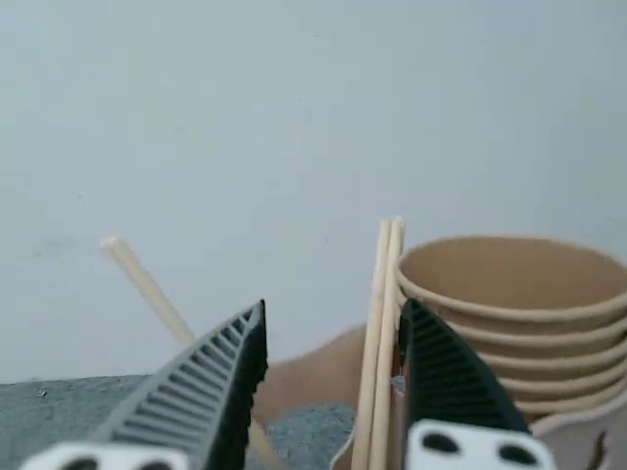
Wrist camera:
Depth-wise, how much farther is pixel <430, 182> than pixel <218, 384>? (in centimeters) 31.1 cm more distance.
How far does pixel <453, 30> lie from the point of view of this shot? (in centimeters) That's 37.3 cm.
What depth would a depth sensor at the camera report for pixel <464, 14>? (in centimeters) I'd say 37.0 cm.
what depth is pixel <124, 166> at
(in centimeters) I'd estimate 38.9 cm.
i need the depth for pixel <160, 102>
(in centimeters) The depth is 37.8 cm.
